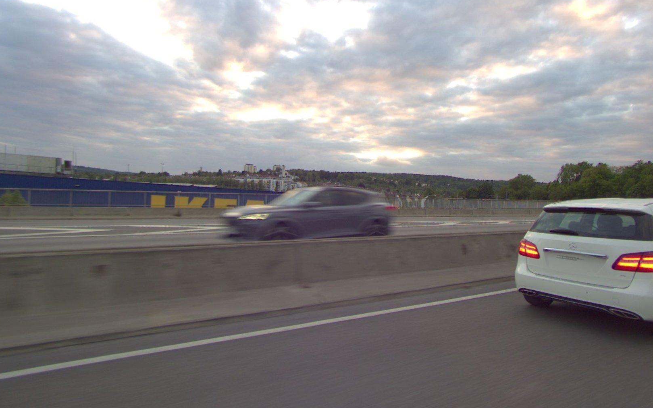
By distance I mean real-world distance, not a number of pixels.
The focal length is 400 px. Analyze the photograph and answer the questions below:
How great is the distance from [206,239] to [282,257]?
6.83 metres

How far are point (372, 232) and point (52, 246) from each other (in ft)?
26.5

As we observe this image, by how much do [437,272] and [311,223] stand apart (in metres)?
3.04

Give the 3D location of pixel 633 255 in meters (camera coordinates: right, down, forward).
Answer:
(3.01, 0.49, 3.96)

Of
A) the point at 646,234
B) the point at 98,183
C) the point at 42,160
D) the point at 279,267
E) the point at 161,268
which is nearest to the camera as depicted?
the point at 646,234

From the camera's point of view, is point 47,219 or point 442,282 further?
point 47,219

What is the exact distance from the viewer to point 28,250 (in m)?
9.27

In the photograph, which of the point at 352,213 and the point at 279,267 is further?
the point at 352,213

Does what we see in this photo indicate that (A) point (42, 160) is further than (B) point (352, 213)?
Yes

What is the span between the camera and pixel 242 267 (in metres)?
5.55

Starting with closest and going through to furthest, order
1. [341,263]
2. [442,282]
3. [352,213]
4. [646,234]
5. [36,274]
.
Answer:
[646,234]
[36,274]
[341,263]
[442,282]
[352,213]

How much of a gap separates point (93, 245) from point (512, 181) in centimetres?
998

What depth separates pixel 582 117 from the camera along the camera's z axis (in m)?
4.04

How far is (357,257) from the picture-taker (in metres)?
6.64

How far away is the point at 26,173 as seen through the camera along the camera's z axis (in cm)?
5518

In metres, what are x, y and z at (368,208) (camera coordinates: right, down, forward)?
(1.04, 0.11, 9.95)

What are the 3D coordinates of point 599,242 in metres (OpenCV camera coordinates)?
(2.73, 0.37, 4.02)

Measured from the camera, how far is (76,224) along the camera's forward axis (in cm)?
1723

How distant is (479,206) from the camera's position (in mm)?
39193

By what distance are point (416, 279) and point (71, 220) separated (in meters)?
18.4

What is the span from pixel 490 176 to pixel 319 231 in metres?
4.97

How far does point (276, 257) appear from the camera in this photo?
5883 millimetres

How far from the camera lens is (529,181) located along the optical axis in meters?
4.50
